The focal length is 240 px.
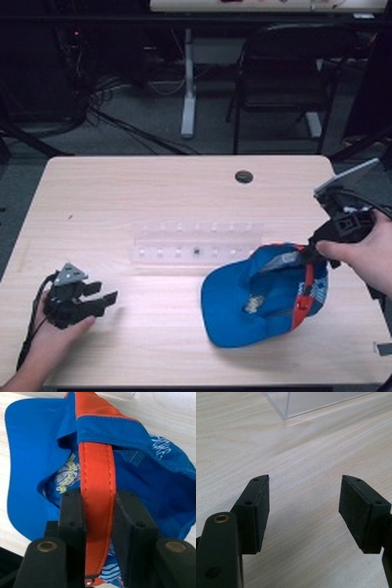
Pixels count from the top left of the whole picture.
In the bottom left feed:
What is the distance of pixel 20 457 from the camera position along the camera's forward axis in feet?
0.998

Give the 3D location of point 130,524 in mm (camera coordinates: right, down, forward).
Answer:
(10, 11, 78)

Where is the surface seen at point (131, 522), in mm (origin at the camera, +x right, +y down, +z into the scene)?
(10, 10, 79)

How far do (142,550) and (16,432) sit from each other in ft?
0.877

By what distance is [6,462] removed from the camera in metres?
0.332

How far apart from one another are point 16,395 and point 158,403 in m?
0.186

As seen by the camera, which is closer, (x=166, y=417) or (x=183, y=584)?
(x=183, y=584)

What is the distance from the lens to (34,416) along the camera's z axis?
29.5 centimetres

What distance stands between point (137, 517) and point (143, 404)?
9.33 inches

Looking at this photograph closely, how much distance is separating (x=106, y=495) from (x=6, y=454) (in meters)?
0.264

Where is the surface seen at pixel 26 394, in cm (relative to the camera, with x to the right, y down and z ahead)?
(-9.6, -12.8, 32.0)

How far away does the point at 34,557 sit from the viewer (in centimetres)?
6.6

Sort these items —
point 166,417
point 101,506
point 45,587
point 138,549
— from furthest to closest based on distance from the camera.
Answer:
point 166,417 → point 101,506 → point 138,549 → point 45,587

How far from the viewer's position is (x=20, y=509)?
12.23 inches

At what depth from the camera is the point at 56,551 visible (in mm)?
69

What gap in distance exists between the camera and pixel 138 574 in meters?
0.081

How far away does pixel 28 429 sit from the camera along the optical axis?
298mm

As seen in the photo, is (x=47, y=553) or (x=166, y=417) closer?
(x=47, y=553)

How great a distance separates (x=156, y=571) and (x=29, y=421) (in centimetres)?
26.8

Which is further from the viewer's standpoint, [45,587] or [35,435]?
[35,435]

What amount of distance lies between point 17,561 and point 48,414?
25.0 cm

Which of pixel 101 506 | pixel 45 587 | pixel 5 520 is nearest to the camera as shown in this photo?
pixel 45 587

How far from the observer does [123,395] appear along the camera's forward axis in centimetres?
29.3
